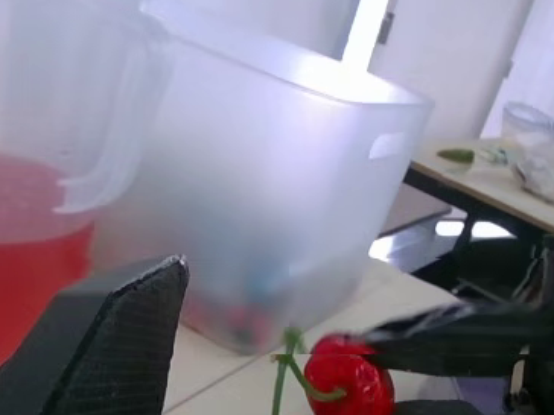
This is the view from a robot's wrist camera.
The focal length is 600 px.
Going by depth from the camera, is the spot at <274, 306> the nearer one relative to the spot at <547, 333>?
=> No
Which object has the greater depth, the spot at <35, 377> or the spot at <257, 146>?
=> spot at <257, 146>
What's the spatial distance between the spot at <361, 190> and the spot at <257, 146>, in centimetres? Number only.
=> 12
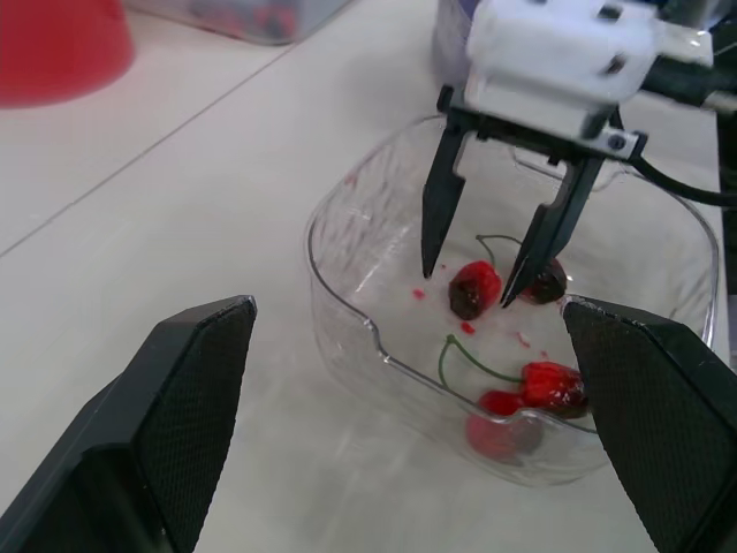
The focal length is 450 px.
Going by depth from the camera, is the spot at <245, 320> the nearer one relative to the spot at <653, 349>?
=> No
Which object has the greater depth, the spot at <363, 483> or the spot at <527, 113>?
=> spot at <363, 483>
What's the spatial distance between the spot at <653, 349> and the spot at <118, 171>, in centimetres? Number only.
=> 33
